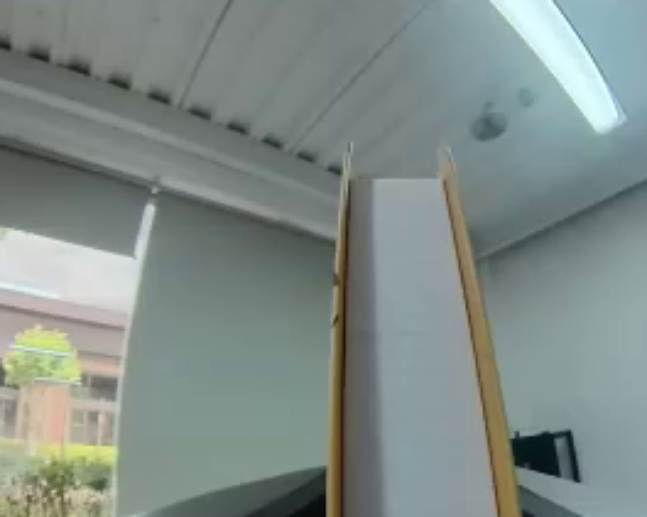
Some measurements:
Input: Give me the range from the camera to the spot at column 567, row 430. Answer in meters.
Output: 2.170m
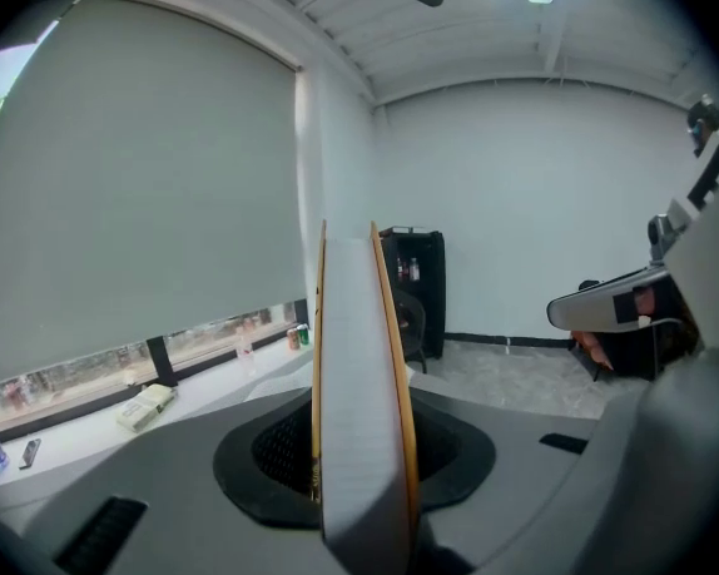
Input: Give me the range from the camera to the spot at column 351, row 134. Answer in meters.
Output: 1.388m
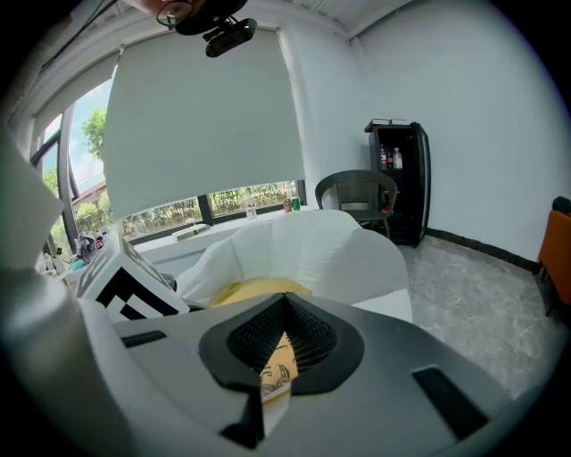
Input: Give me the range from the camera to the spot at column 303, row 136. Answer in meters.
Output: 1.040m
